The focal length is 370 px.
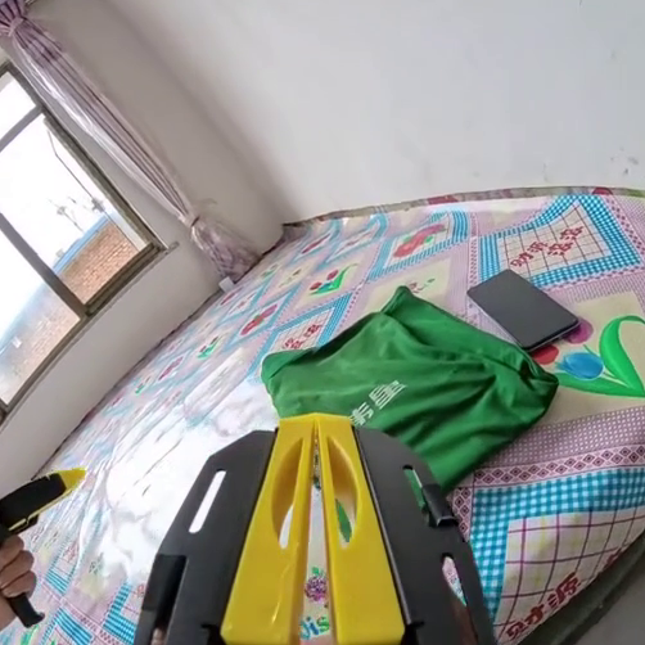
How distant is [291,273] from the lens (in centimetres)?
158.6

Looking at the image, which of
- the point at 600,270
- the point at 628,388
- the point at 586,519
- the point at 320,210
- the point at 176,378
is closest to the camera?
the point at 586,519

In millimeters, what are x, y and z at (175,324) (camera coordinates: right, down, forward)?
(-962, -22, 2329)

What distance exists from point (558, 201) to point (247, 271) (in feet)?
6.224

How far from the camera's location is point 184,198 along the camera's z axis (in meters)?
2.072

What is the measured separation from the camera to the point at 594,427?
334 mm

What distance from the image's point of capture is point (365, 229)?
145.3 centimetres

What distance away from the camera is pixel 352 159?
4.244 ft

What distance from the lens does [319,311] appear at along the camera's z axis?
1.006 meters

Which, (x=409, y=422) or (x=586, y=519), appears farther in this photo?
(x=409, y=422)

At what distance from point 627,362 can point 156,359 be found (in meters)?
2.090

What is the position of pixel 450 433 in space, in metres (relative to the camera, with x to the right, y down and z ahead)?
(0.157, 0.128, 0.414)

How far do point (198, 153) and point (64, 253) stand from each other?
1068 millimetres

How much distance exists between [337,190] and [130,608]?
5.174 ft

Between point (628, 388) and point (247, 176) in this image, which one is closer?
point (628, 388)

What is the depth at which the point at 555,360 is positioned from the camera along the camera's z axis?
430 millimetres

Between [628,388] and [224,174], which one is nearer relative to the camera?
[628,388]

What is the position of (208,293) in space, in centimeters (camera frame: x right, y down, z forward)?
(-74.2, -21.2, 238.8)

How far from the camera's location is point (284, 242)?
2.406 metres

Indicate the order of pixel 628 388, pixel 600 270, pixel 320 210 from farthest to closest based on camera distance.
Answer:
pixel 320 210 > pixel 600 270 > pixel 628 388

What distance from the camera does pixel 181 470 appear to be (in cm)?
77.1

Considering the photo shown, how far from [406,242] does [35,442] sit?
2597 millimetres

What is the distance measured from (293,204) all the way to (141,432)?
4.822ft
